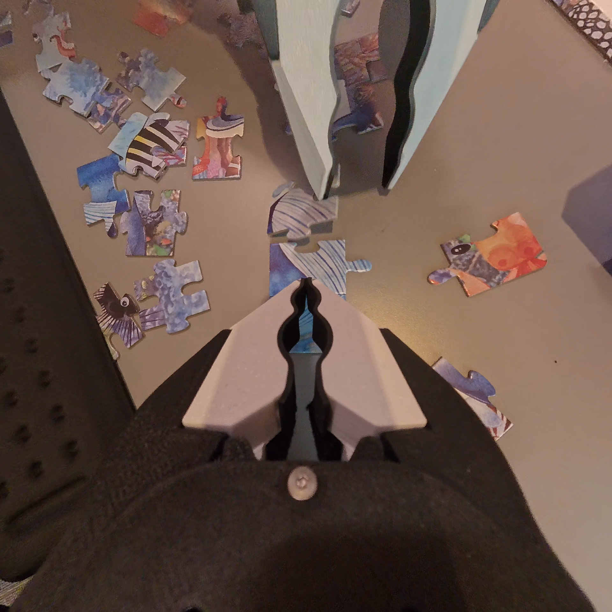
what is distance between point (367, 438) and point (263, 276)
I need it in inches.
Looks like 4.7 inches.
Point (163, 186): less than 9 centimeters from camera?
no
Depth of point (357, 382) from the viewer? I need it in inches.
The camera is 2.9 inches from point (357, 382).
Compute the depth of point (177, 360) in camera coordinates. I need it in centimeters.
16.1 centimeters.
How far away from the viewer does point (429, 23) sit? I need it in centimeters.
Somewhere near 9.0 centimeters.
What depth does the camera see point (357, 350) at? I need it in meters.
0.086 meters.
